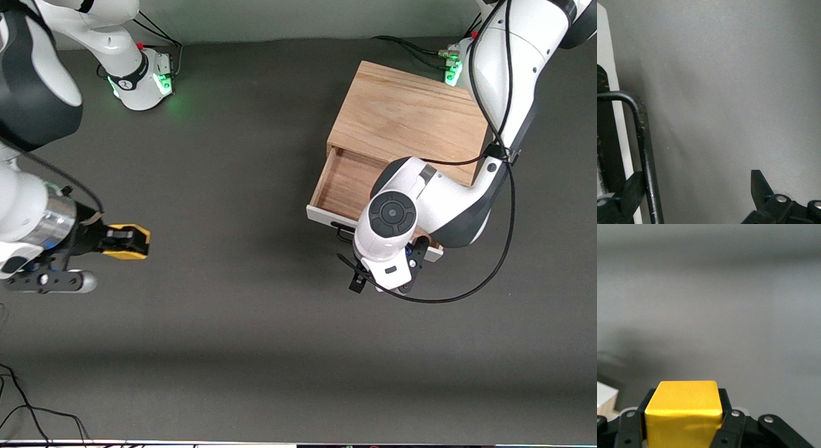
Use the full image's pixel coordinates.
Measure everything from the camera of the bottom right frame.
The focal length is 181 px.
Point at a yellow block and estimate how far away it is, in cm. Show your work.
Location: (684, 409)
Endpoints: (644, 414), (722, 414)
Span in the image = 722 − 644 = 78 px
True span ≈ 4.7 cm
Distance from the camera = focal length × true span ÷ span in the image = 181 × 4.7 ÷ 78 = 10.9 cm
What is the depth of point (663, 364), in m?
0.565
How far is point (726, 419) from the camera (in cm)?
10.7
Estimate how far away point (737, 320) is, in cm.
49.8
